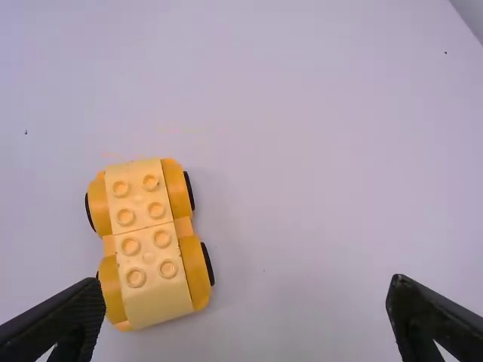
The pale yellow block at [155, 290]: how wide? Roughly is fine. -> 3 cm
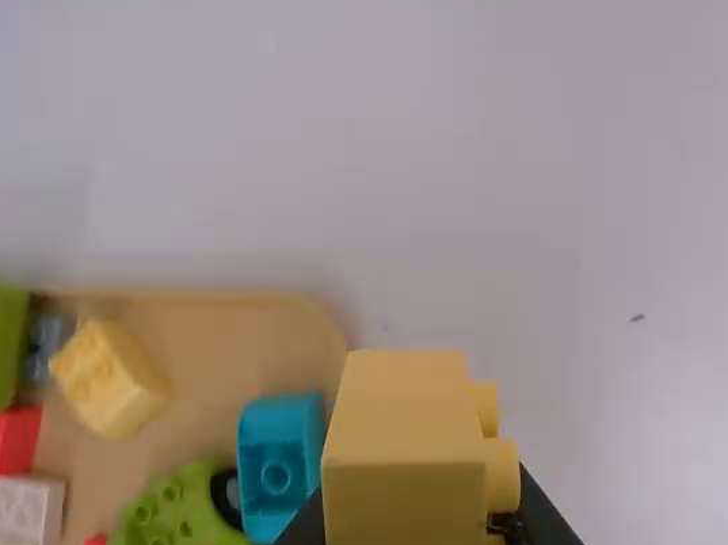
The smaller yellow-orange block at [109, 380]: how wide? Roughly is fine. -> 5 cm
